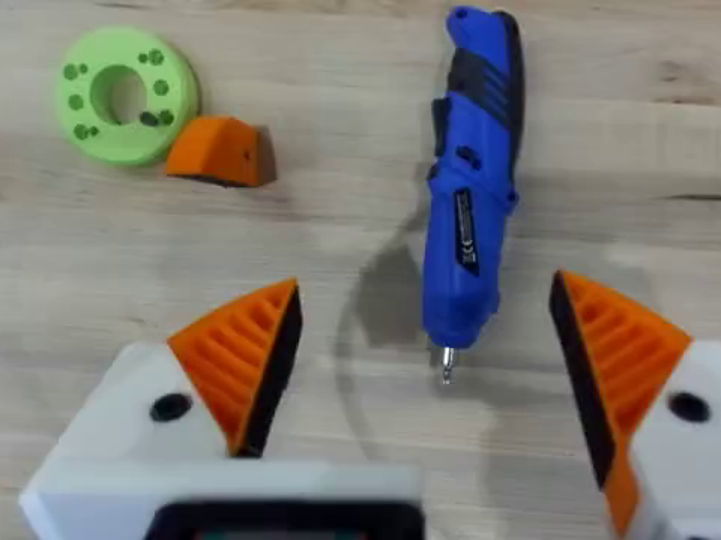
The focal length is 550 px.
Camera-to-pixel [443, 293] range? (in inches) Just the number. 12.6
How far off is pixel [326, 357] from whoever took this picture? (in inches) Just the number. 14.9
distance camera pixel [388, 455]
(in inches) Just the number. 14.9
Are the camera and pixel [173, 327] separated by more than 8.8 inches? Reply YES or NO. YES.
